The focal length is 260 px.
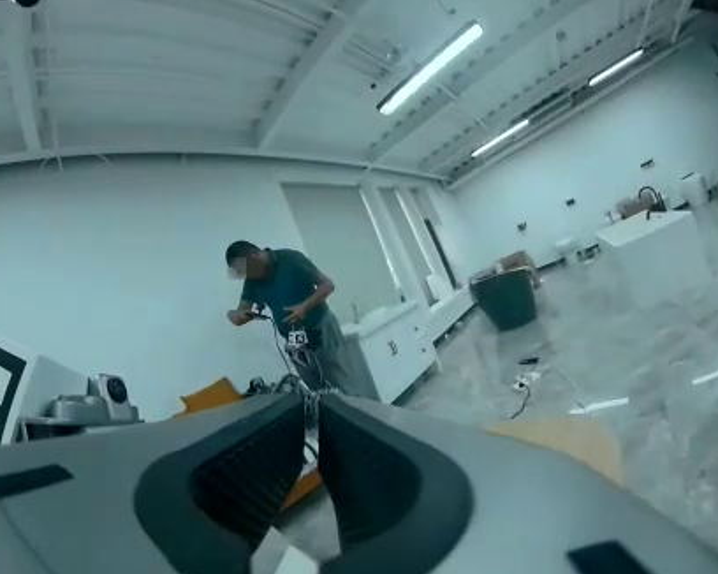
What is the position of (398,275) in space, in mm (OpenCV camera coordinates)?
(577, -163, 3868)

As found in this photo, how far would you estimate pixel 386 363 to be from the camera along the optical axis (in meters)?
2.20

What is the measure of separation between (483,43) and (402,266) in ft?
9.75

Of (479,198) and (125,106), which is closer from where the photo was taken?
(125,106)

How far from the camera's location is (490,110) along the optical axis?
3.70m

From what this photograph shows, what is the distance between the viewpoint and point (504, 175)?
4722mm

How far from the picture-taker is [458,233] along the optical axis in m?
5.33

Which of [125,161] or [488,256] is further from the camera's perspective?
[488,256]

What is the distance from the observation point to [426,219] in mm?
4857

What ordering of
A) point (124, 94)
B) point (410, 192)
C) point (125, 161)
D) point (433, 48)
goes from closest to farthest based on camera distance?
point (124, 94), point (125, 161), point (433, 48), point (410, 192)

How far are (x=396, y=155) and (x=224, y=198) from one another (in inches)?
122.01

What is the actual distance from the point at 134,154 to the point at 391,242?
329.5 cm

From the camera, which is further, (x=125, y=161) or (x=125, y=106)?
(x=125, y=161)

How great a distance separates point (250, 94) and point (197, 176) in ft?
2.89

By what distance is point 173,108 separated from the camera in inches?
58.73

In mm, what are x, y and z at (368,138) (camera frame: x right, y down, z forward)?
(184, -2040, 3329)

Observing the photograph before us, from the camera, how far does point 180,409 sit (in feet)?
4.73

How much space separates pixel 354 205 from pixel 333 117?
1.32m

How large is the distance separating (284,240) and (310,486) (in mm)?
2022

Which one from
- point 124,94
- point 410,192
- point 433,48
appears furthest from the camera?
point 410,192

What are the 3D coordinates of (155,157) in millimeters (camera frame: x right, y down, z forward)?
(-1723, -1103, 1685)

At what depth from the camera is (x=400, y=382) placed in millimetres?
2273

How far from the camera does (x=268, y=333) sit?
2.08 metres
